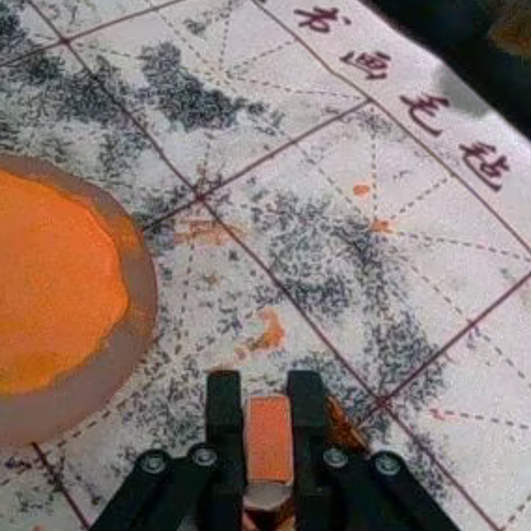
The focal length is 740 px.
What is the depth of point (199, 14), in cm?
35.5
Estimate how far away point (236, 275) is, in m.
0.27
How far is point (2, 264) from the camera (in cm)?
23.4
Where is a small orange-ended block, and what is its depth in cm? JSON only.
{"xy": [268, 414], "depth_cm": 14.7}
